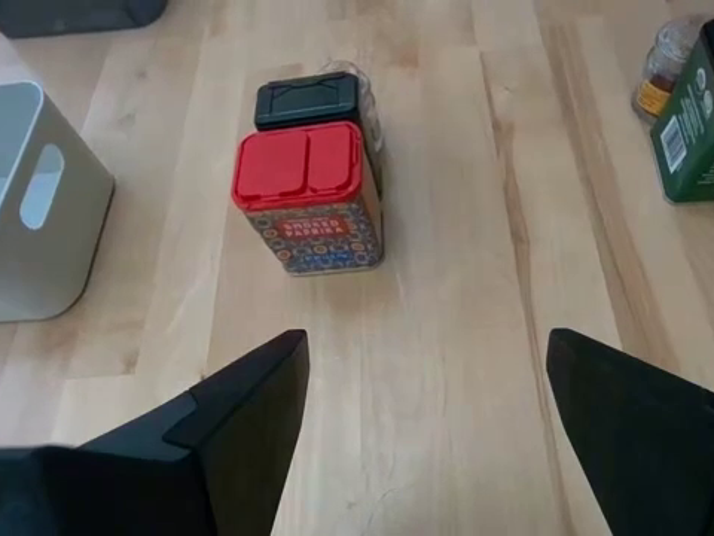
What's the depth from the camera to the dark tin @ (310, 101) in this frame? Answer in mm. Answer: Roughly 254 mm.
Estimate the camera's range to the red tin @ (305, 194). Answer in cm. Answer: Roughly 23.2 cm.
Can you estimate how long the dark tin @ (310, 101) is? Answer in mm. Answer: Roughly 57 mm.
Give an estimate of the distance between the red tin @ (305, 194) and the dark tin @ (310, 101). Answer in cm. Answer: Roughly 5.7 cm.
